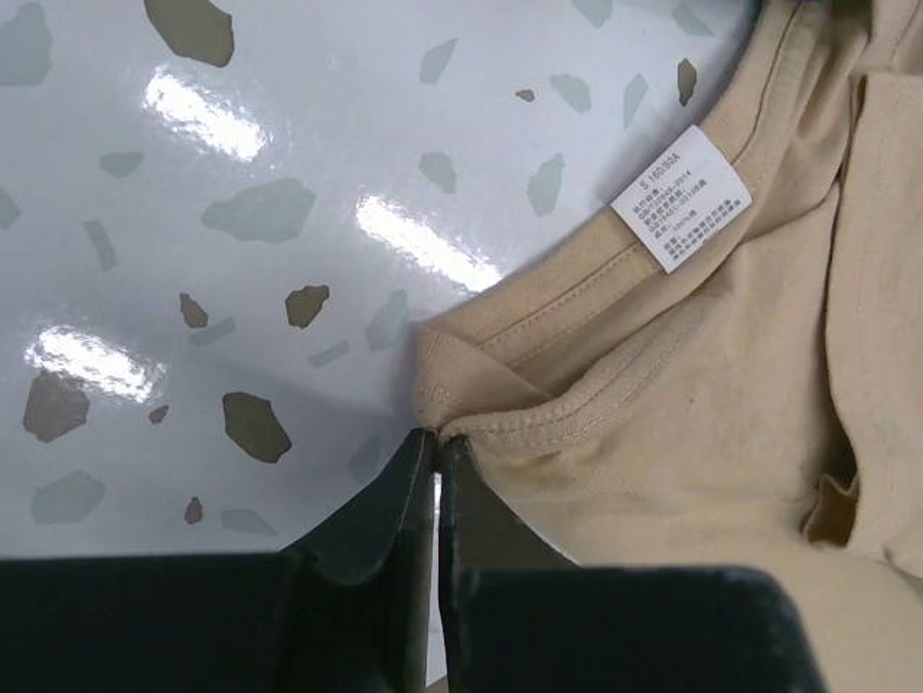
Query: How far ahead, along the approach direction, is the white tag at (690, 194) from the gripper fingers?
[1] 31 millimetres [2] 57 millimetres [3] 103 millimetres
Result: 2
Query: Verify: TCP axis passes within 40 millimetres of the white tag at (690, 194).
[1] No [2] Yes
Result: 1
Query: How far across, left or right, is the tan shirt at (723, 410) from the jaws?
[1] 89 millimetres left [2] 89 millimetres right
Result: 2
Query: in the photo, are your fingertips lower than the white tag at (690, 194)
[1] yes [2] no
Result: 1
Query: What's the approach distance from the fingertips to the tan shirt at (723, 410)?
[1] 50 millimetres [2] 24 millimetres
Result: 2
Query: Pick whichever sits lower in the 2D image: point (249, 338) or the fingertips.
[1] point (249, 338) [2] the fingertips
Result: 2
